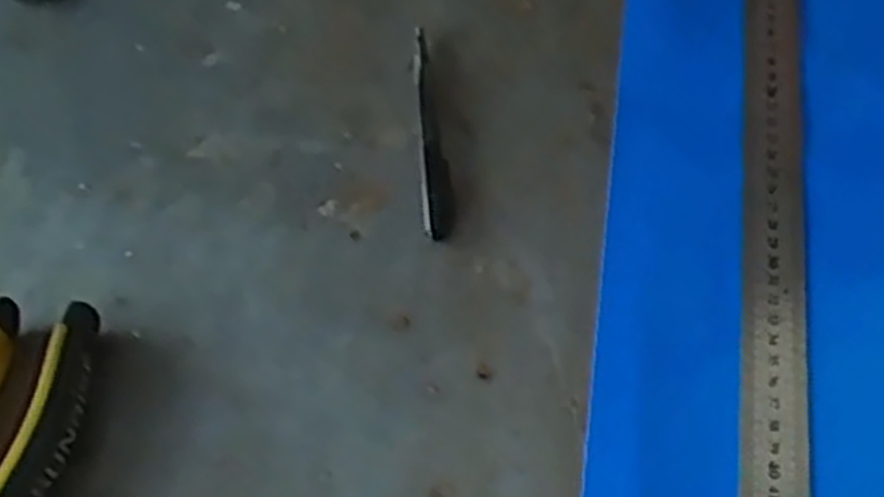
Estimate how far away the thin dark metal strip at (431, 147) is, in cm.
50.0
